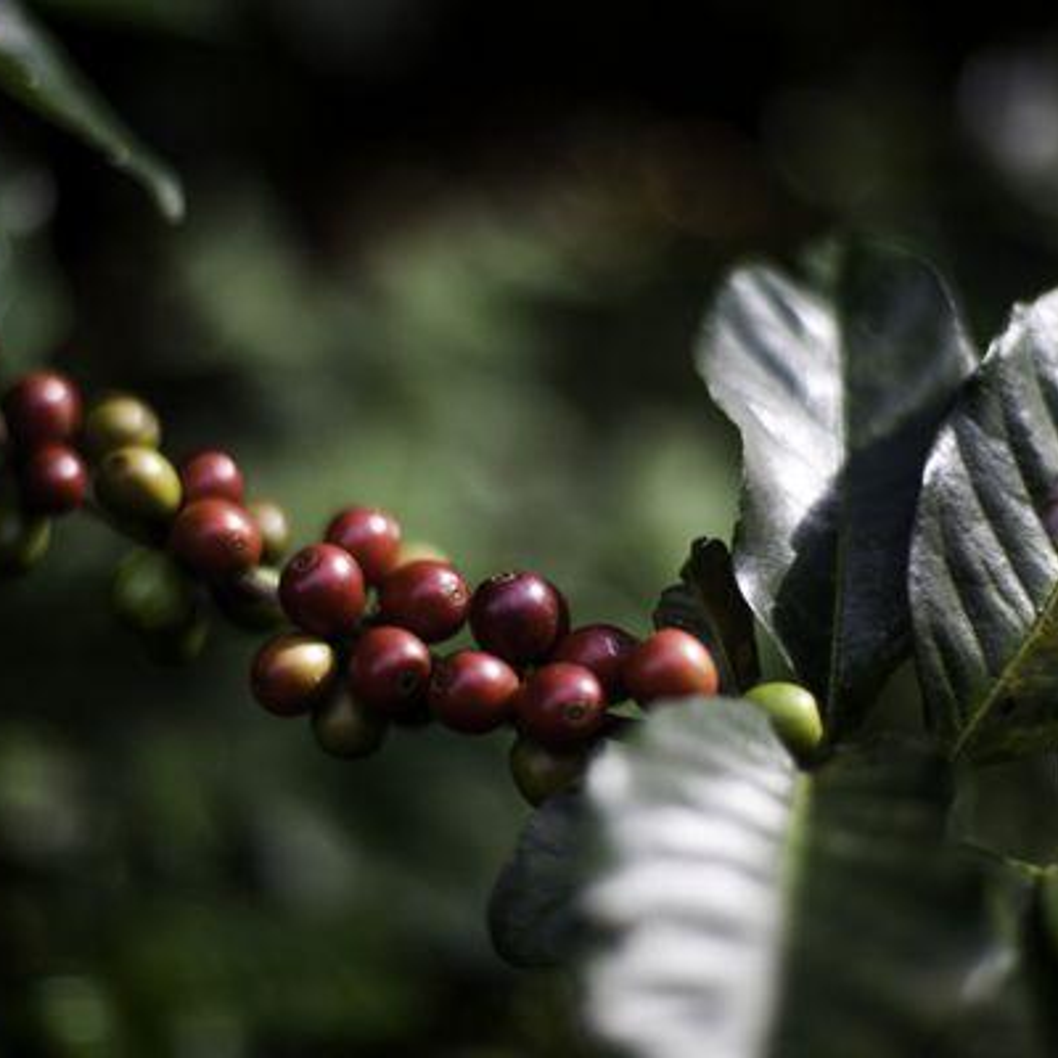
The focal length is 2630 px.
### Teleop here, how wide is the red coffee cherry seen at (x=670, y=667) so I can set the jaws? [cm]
around 1.3cm

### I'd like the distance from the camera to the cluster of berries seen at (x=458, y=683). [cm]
around 38.0cm

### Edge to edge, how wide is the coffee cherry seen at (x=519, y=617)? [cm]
around 1.4cm

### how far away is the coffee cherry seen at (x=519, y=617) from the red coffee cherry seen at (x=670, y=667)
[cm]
around 2.8cm

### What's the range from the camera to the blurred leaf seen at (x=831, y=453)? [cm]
around 40.8cm

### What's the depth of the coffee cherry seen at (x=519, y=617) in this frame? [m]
around 0.390m

